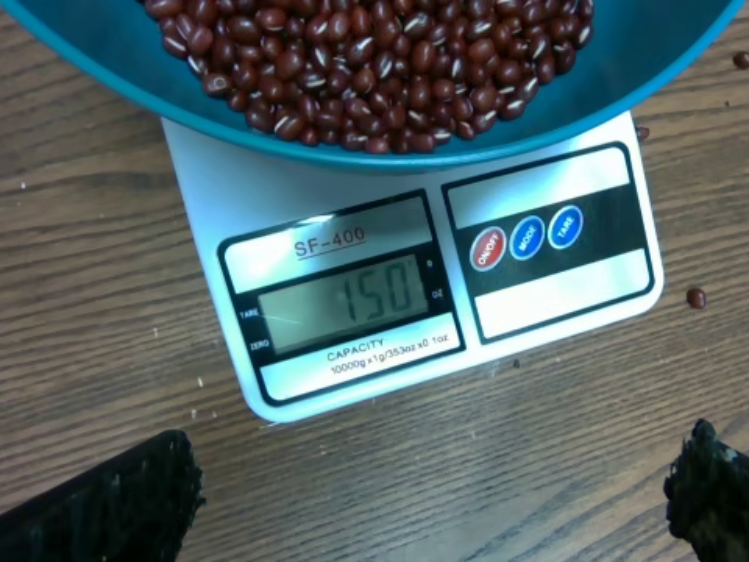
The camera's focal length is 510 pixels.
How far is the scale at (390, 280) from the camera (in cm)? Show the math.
True span ≈ 15.1 cm
Edge pixels: (206, 277), (638, 158)
Span in pixels = √((638 - 206)² + (277 - 158)²) = 448 px
Distance = focal length × true span / span in pixels = 510 × 15.1 / 448 = 17.2 cm
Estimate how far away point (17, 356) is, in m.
0.17
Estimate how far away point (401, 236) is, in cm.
16.6
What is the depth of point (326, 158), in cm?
8.1
